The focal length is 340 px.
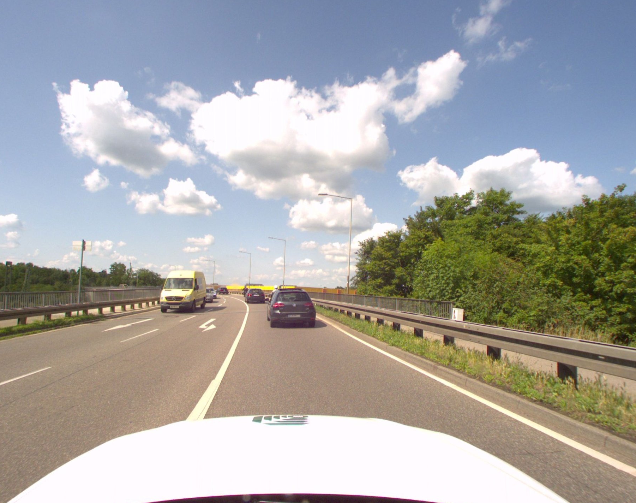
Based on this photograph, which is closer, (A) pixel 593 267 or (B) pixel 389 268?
(A) pixel 593 267

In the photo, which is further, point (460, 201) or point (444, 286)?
point (460, 201)

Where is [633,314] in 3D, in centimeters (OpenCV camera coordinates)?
(993, 208, 1216)

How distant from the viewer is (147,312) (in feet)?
63.6

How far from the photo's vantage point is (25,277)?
1521 inches

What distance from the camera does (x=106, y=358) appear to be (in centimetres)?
670

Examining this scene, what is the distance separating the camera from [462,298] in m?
12.6

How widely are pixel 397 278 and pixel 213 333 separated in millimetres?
17066

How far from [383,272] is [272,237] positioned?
28564mm

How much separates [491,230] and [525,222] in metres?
2.68

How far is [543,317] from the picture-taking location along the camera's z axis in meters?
11.6

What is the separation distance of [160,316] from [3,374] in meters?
12.2

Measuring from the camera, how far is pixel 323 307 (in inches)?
792

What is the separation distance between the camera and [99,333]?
10.4 m

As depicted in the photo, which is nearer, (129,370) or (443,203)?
(129,370)

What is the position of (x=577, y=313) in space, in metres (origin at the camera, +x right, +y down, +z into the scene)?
(8.34, 2.06, 12.22)

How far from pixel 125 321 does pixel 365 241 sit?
18898 mm

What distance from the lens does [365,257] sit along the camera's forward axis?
2698 centimetres

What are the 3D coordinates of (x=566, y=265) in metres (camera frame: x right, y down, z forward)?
(8.44, 0.54, 13.04)

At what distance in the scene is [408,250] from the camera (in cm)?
2299

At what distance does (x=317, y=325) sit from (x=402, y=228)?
1391 centimetres

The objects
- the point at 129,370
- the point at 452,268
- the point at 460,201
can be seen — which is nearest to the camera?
the point at 129,370

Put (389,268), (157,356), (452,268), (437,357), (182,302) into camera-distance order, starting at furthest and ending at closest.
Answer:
(389,268)
(182,302)
(452,268)
(157,356)
(437,357)
